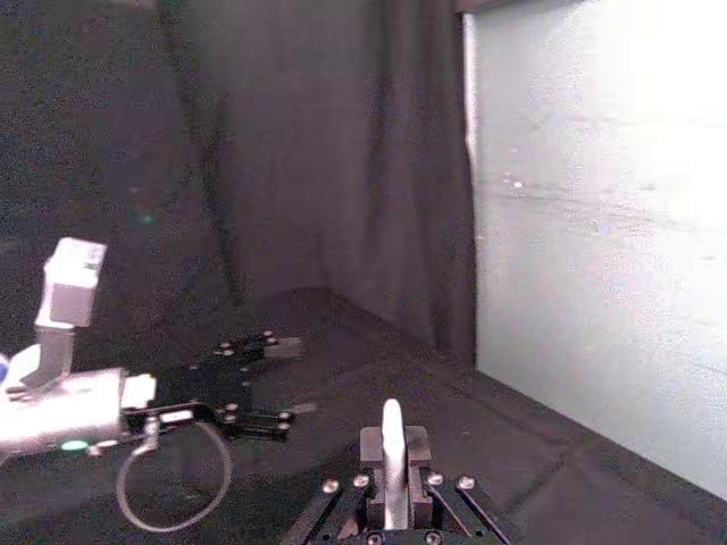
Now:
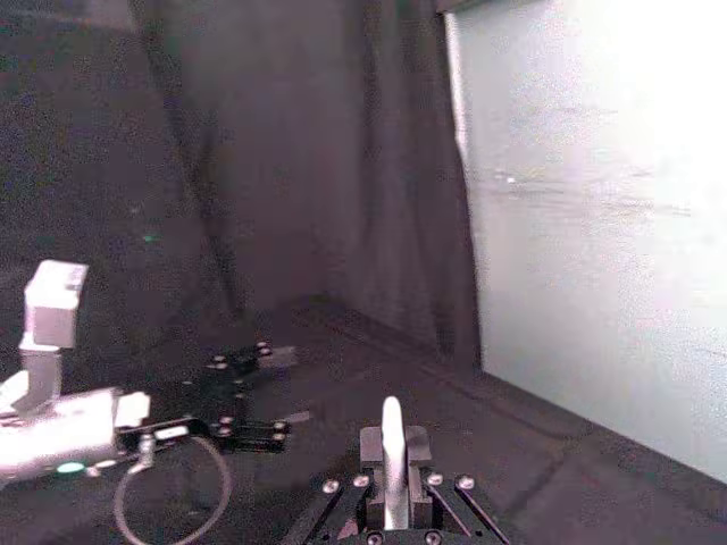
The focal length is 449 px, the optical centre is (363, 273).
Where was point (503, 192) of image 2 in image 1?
[509, 196]
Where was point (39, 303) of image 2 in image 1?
[58, 281]
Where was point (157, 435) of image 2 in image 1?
[162, 418]
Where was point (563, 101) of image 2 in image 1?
[576, 110]
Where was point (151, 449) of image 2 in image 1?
[156, 431]
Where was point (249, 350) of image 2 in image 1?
[255, 338]
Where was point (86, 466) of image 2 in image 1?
[90, 444]
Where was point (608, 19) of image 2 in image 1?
[626, 32]
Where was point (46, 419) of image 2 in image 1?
[53, 396]
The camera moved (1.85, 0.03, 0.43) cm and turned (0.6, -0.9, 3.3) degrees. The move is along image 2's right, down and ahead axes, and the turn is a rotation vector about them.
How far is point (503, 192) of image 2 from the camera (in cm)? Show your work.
Same point in image 1: (509, 196)
Lens distortion: small
Without the rotation = (509, 196) rotated by (-0.6, 0.9, -3.3) degrees = (512, 192)
Shift in x = 512 - 503 = 9 px, too small to triangulate
Estimated depth: about 81.6 cm
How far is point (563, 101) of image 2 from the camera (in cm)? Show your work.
Same point in image 1: (576, 110)
Lens distortion: small
Without the rotation = (576, 110) rotated by (-0.6, 0.9, -3.3) degrees = (574, 102)
Shift in x = 574 - 563 = 11 px
Pixels from centre = 574 - 363 = 211 px
Depth = (focal length * move right - pixels from centre * move ahead) / shift = (449 * 1.85 - 211 * 0.43) / 11 = (830.65 - 90.73) / 11 = 739.92 / 11 = 67.3 cm
